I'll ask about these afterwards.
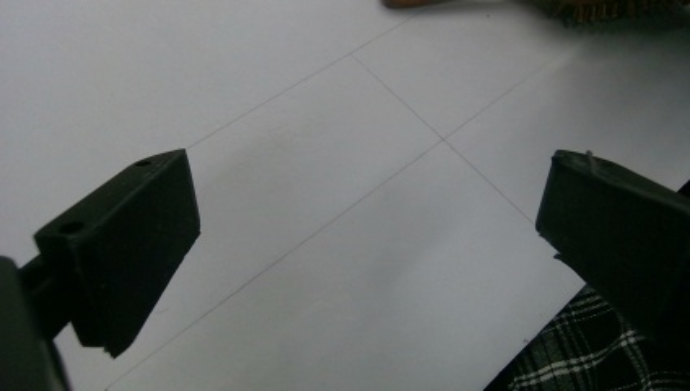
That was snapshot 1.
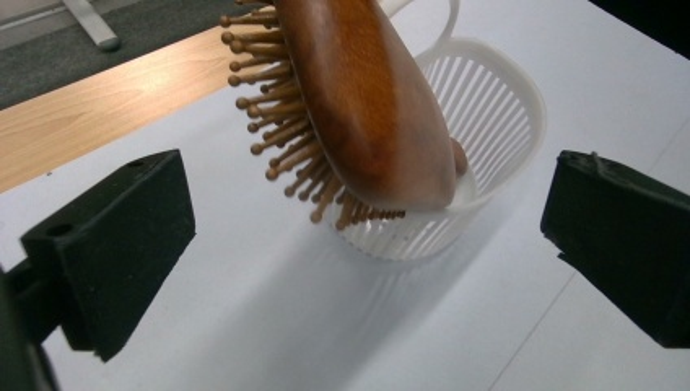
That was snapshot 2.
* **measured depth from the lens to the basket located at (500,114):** 23 centimetres
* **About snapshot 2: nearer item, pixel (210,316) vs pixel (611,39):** pixel (210,316)
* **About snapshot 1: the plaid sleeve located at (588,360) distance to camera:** 17 centimetres
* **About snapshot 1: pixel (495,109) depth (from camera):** 23 centimetres
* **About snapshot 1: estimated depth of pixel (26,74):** 24 centimetres
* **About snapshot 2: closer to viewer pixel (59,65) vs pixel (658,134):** pixel (658,134)
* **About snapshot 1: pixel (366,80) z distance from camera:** 24 centimetres
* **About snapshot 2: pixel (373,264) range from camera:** 24 centimetres
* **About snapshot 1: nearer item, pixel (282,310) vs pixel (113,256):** pixel (113,256)
